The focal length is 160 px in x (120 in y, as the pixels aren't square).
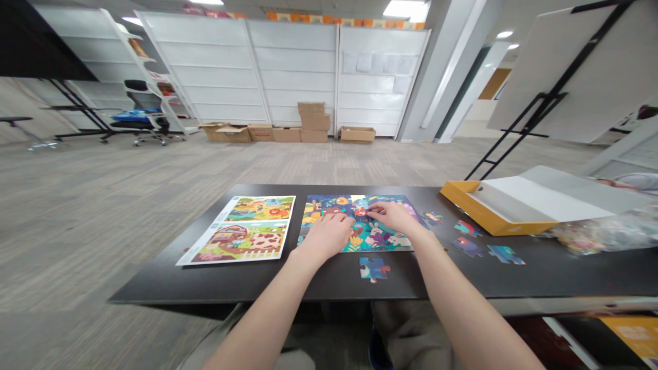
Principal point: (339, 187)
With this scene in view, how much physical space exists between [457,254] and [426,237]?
0.408ft

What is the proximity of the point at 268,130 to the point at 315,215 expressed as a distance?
2752mm

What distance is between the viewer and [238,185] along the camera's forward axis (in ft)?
4.96

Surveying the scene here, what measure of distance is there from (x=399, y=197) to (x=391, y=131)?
2906mm

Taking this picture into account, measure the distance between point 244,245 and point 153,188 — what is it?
192.3 centimetres

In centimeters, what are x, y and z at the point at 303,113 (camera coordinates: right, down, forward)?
(-51.6, -140.5, 227.4)

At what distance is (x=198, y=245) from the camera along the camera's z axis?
0.33 metres

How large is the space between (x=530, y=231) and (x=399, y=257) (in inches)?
13.34

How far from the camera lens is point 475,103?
2.46 meters

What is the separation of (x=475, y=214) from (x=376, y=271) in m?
0.34

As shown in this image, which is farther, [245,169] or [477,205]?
[245,169]

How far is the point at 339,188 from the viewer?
1.52m

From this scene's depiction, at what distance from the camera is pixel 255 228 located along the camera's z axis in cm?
37.2

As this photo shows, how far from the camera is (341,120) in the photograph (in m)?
2.69

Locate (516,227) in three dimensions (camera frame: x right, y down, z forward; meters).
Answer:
(0.395, 0.117, 0.354)

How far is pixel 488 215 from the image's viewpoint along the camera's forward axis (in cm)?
38.6

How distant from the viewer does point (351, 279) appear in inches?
10.97

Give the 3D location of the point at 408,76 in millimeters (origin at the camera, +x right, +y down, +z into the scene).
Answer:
(965, -2058, 2221)

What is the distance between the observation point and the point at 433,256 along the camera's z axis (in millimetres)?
264
